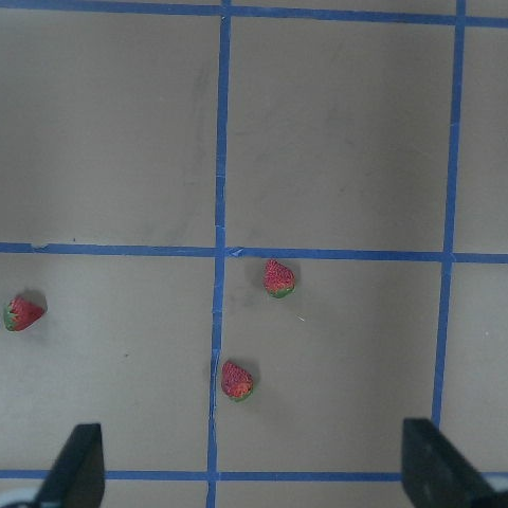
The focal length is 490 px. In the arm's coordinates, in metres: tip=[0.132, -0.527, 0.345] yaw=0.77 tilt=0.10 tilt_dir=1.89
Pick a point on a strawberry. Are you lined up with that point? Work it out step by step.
Strawberry: pixel (279, 277)
Spot straight below the gripper: (214, 306)
Error right in the picture ≈ 0.065 m
Error up in the picture ≈ 0.029 m
Picture right, in the arm's axes = (cos(yaw), sin(yaw)) = (cos(0.77), sin(0.77)) = (0.718, 0.696)
Picture up, in the arm's axes = (-sin(yaw), cos(yaw)) = (-0.696, 0.718)
Move = error right × picture right + error up × picture up = 0.065 × (0.718, 0.696) + 0.029 × (-0.696, 0.718) = (0.026, 0.066) m
Goal = tip + move = (0.132, -0.527) + (0.026, 0.066) = (0.158, -0.461) m
Distance to move = √(0.026² + 0.066²) = 0.071 m
Lined up (within 0.02 m)? 0.071 ≥ 0.02, so no
